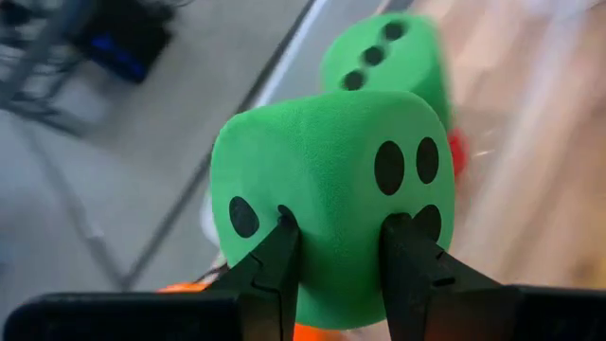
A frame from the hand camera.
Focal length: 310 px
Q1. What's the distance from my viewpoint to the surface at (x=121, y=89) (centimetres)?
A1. 223.6

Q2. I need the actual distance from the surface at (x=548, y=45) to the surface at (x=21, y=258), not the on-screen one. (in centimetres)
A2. 280.6

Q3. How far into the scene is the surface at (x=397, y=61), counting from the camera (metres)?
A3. 0.194

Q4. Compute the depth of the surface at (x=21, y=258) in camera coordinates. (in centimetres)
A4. 200.6

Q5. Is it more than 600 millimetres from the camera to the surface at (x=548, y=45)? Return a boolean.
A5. False

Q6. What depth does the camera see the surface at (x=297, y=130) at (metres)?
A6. 0.088

